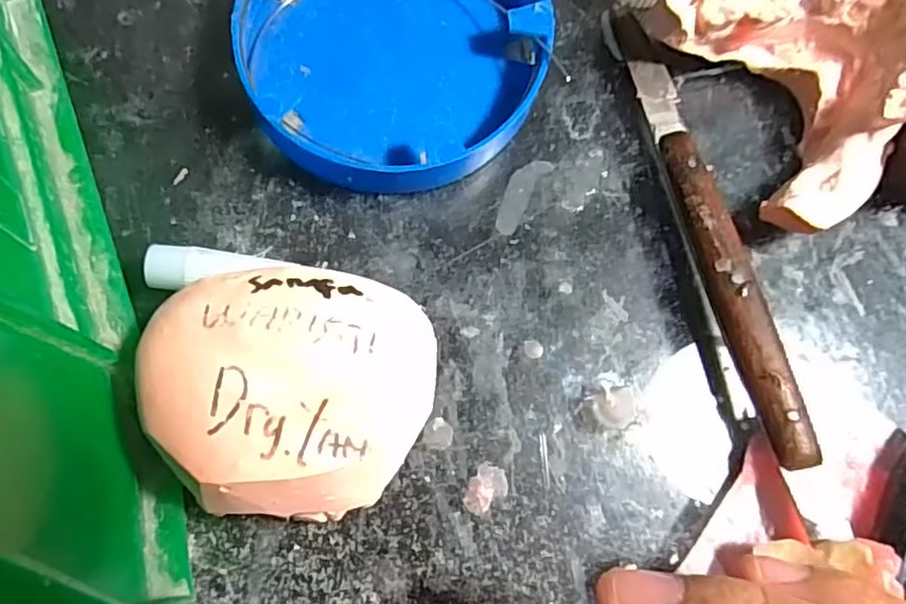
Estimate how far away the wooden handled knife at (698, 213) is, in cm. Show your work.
Opposite edges: (632, 14), (813, 469)
Real size parallel to the image plane ~ 12.1 cm
Apparent size = sqrt((813 - 632)**2 + (469 - 14)**2) = 490 px
Focal length ~ 630 px
Depth = focal length * real size / apparent size = 630 * 12.1 / 490 = 15.6 cm
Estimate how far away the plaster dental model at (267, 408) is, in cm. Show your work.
Opposite edges: (136, 393), (434, 393)
Real size parallel to the image plane ~ 6.6 cm
Apparent size = 434 - 136 = 298 px
Depth = focal length * real size / apparent size = 630 * 6.6 / 298 = 14.0 cm
